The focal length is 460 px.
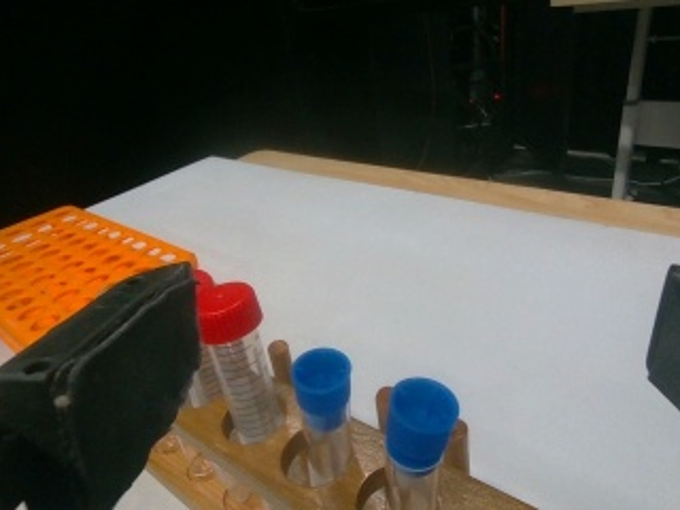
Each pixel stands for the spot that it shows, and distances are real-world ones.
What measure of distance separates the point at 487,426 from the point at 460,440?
101 millimetres

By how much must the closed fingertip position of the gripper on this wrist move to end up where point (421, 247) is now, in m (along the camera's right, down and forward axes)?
(0.056, -0.015, 0.298)

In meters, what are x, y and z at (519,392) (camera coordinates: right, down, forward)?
(0.102, 0.078, 0.254)

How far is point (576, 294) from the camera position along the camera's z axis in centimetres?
31.7

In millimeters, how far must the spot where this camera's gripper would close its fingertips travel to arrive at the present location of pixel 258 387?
68

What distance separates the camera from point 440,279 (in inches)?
14.23

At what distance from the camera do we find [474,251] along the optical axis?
38.8 cm

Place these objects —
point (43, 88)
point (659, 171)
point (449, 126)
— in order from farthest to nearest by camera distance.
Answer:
point (659, 171) → point (449, 126) → point (43, 88)

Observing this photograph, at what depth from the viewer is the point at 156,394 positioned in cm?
7.4

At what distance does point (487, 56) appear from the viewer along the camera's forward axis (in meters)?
1.95

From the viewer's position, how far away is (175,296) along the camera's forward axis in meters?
0.08

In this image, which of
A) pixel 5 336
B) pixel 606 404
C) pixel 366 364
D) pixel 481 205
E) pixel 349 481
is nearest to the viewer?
pixel 349 481

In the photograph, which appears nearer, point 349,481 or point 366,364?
point 349,481

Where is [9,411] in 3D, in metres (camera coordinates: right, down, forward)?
(-0.039, 0.019, 0.057)

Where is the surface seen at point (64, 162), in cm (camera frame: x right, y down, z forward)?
(-59.6, -20.1, 104.6)

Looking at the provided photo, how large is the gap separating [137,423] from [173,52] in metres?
1.28

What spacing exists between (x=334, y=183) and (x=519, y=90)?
176.7 centimetres

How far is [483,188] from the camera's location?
0.54 metres

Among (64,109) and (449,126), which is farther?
(449,126)

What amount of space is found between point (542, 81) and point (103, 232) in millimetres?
1748

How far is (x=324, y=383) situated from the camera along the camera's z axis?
12.5cm

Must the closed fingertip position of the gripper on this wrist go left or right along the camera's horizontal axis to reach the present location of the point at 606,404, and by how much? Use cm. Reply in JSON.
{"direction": "right", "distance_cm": 12.6}

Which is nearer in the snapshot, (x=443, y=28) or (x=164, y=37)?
(x=164, y=37)

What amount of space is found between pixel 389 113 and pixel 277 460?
1.62m

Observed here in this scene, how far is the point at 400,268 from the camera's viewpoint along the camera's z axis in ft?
1.26

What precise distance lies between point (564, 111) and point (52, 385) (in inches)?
71.17

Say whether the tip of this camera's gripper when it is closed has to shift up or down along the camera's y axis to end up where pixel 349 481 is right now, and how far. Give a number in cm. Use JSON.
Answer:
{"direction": "down", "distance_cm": 5.8}
